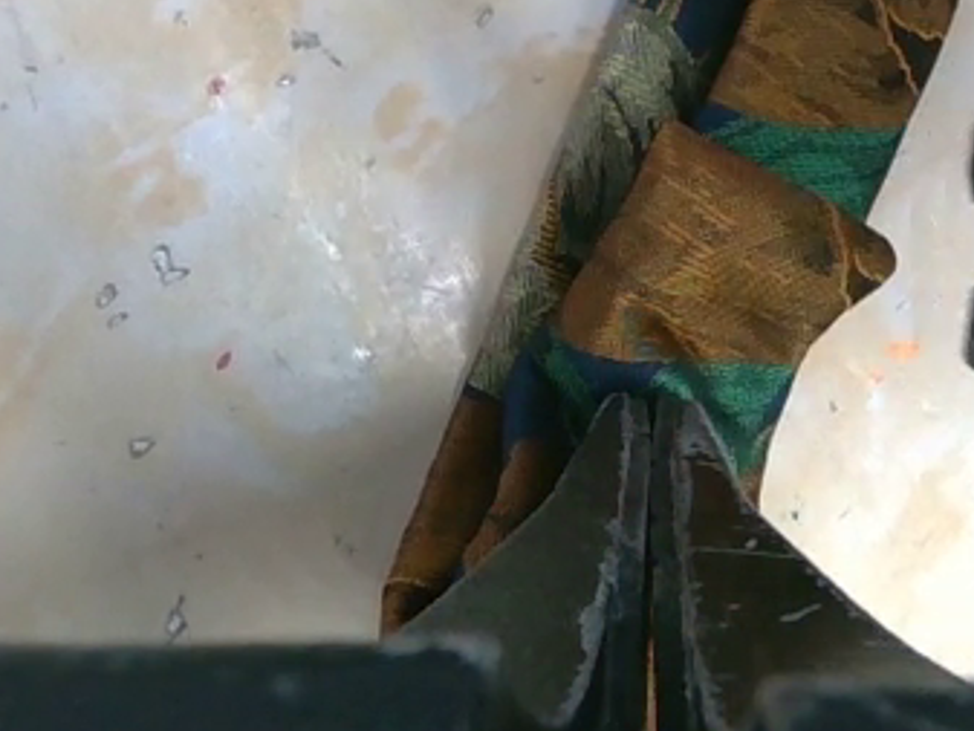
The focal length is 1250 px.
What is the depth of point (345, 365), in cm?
14.1
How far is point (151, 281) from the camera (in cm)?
12.9
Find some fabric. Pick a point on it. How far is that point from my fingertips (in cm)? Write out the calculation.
Where the fingertips would meet: at (650, 434), depth ≈ 14.9 cm
Fabric: at (703, 249), depth ≈ 14.5 cm
Forward = object depth − fingertip depth = 14.5 − 14.9 = -0.4 cm
Right of the fingertips ≈ 0.6 cm
Down from the fingertips ≈ -2.2 cm
Distance = √(forward² + right² + down²) = √((-0.4)² + 0.6² + (-2.2)²) = 2.3 cm
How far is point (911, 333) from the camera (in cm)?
19.2
